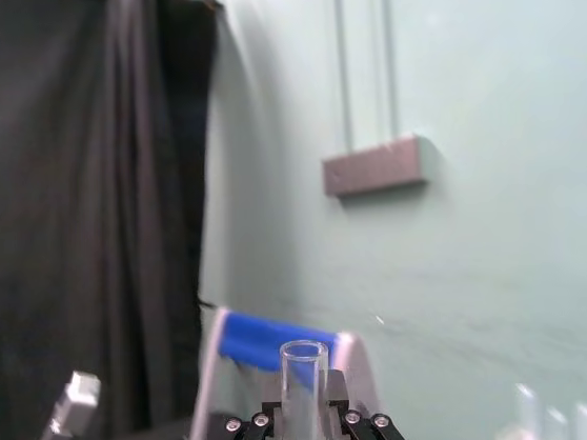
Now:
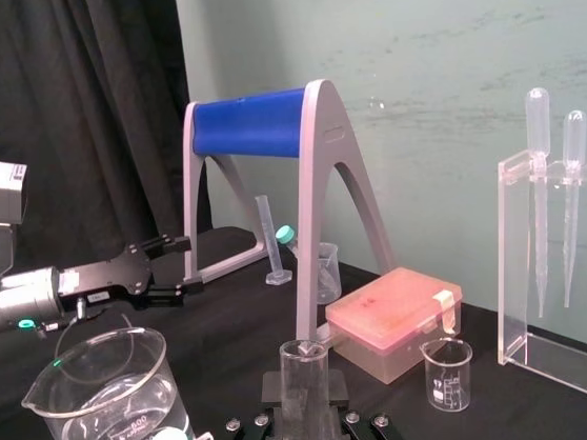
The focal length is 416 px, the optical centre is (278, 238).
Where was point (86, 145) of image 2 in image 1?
[100, 307]
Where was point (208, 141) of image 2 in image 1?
[236, 349]
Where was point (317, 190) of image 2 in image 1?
hidden
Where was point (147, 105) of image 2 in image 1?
[170, 285]
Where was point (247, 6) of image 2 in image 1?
[269, 213]
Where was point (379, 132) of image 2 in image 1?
[377, 343]
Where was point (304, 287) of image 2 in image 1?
out of view
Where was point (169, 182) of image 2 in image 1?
[174, 358]
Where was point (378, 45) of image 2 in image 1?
[381, 272]
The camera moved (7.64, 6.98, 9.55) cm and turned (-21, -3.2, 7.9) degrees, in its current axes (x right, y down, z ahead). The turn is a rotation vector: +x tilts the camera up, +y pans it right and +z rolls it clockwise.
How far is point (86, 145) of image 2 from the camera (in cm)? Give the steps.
Match in image 1: (100, 307)
Lens distortion: small
Corrected for the turn = (100, 307) rotated by (21, 3.2, -7.9) degrees = (128, 175)
Disparity in x = 128 - 86 = 42 px
Pixels from centre = 128 - 278 = -150 px
Depth = (focal length · move right - pixels from centre · move ahead) / disparity = (416 · 7.64 - (-150) · 9.55) / 42 = (3178.24 - (-1432.5)) / 42 = 4610.74 / 42 = 109.8 cm
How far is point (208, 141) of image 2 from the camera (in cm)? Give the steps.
Match in image 1: (236, 349)
Lens distortion: small
Corrected for the turn = (236, 349) rotated by (21, 3.2, -7.9) degrees = (265, 197)
Disparity in x = 265 - 208 = 57 px
Pixels from centre = 265 - 278 = -13 px
Depth = (focal length · move right - pixels from centre · move ahead) / disparity = (416 · 7.64 - (-13) · 9.55) / 57 = (3178.24 - (-124.15)) / 57 = 3302.39 / 57 = 57.9 cm
